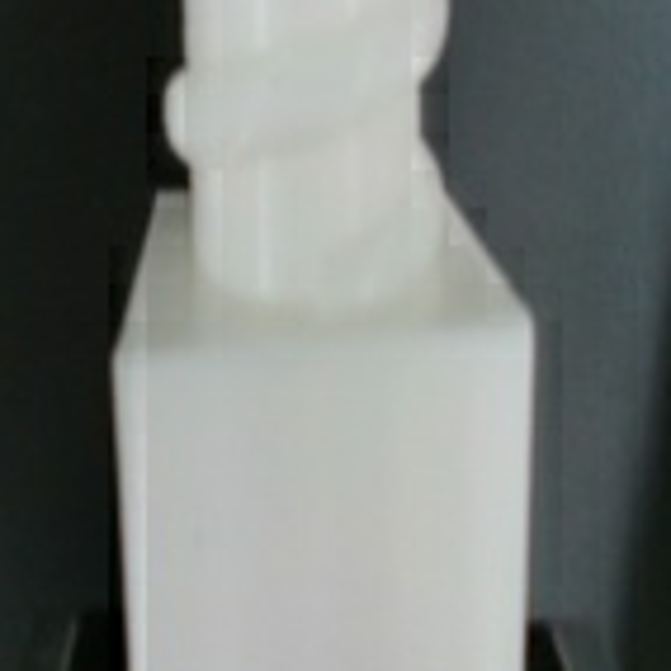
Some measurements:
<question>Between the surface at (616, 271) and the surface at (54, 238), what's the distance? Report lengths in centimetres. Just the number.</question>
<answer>8.3</answer>
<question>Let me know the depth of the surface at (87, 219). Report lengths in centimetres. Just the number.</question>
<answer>10.4</answer>
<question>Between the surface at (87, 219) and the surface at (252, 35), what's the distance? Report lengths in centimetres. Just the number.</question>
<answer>3.0</answer>
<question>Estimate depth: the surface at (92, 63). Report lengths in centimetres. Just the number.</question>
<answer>10.0</answer>
